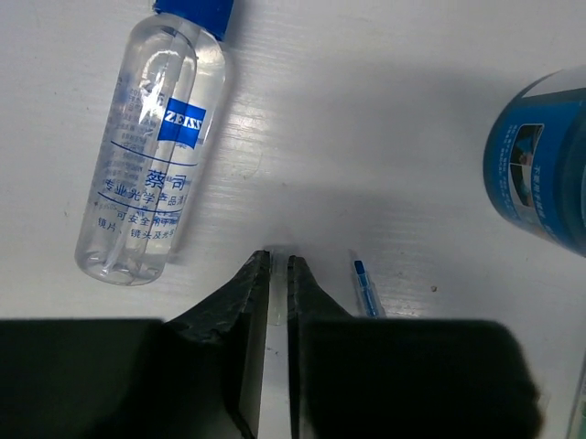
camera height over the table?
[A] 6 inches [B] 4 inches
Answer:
A
